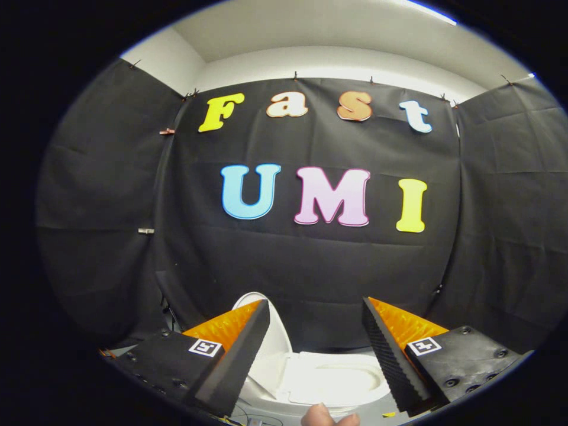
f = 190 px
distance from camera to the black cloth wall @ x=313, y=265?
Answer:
It's 35.0 inches away.
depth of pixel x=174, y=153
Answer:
Estimated at 42.3 inches.
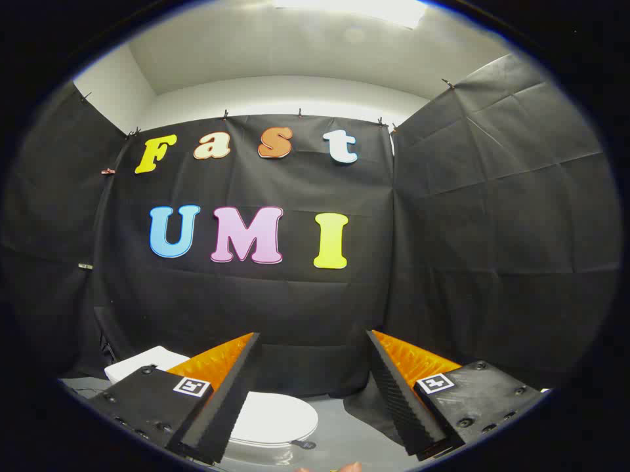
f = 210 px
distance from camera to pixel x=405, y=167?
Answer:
It's 42.2 inches away.
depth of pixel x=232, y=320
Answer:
Estimated at 35.3 inches.
